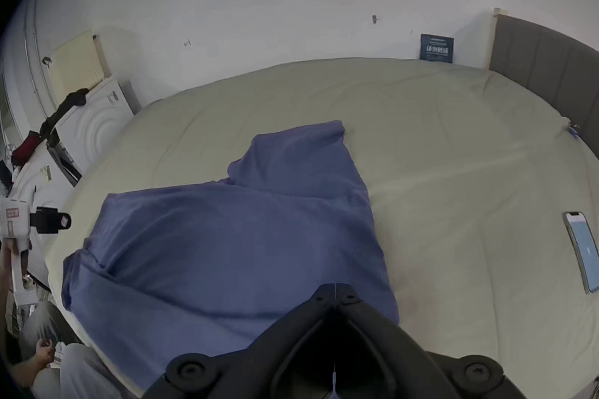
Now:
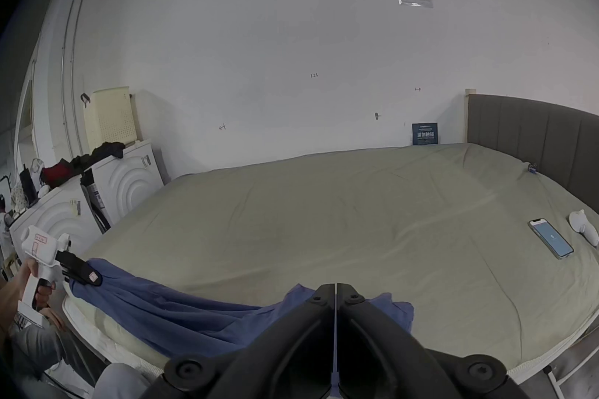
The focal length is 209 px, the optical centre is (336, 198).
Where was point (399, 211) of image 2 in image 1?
[373, 151]
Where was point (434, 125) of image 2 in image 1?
[450, 41]
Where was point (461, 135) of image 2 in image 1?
[482, 60]
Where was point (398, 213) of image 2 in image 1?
[371, 156]
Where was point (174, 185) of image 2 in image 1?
[139, 116]
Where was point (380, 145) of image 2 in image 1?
[378, 55]
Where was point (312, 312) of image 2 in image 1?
on the gripper
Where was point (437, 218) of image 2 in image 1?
[433, 175]
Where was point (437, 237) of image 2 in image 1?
[423, 213]
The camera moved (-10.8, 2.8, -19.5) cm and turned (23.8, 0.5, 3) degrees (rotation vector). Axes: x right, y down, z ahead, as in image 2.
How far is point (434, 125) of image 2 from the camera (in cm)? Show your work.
In image 1: (450, 41)
Lens distortion: too large to triangulate
Estimated depth ≈ 118.6 cm
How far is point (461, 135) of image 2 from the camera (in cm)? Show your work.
In image 1: (482, 60)
Lens distortion: too large to triangulate
Estimated depth ≈ 120.6 cm
